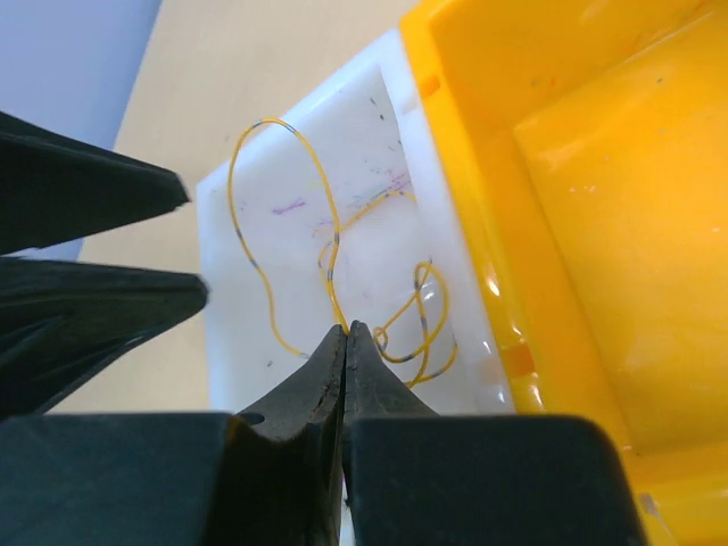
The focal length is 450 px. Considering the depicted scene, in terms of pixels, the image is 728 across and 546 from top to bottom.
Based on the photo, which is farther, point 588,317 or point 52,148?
point 588,317

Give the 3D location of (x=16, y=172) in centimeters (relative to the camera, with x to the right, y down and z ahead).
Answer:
(-10.3, -3.1, 13.1)

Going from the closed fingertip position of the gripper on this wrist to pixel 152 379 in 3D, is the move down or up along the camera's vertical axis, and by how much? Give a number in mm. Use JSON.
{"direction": "down", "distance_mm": 63}

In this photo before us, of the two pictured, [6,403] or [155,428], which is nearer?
[155,428]

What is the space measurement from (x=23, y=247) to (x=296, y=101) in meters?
0.207

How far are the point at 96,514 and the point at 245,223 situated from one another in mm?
196

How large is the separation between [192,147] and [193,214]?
67 mm

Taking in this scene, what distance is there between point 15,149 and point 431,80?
0.403 feet

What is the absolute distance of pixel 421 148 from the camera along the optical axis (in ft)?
0.456

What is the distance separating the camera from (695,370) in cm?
14.5

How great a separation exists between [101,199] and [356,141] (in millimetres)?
102

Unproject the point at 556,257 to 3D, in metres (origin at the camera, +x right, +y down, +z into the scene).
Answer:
(0.073, -0.007, 0.173)

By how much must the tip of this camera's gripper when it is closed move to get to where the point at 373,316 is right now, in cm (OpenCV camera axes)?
(0.9, 0.2, 8.3)

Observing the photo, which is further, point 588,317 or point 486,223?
point 588,317

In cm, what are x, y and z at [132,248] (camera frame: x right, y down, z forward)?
(-22.2, -2.6, 42.3)

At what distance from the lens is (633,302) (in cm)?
16.0

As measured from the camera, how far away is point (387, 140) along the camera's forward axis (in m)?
0.199

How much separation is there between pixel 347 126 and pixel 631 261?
0.397ft

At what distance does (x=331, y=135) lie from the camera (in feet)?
0.621

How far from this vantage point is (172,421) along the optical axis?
34mm

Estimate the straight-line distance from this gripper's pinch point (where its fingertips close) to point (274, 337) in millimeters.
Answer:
66

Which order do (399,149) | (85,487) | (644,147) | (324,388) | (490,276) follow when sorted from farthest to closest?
(399,149) → (644,147) → (490,276) → (324,388) → (85,487)

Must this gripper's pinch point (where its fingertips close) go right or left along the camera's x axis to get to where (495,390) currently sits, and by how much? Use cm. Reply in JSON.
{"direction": "right", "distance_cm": 3.7}

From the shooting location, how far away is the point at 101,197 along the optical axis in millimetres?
148

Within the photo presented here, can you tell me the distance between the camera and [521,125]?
0.643 feet

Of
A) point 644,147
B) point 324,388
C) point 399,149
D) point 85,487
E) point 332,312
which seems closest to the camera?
point 85,487

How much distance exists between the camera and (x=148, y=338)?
0.136m
